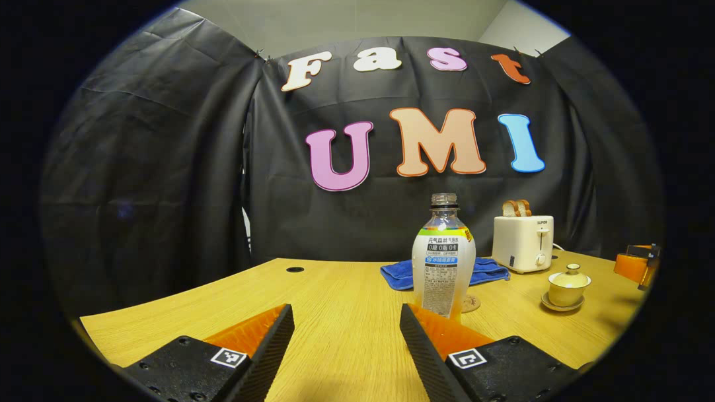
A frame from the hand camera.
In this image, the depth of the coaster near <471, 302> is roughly 29 cm.
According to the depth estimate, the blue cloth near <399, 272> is 48 cm from the camera.
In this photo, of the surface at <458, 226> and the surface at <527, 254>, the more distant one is the surface at <527, 254>.
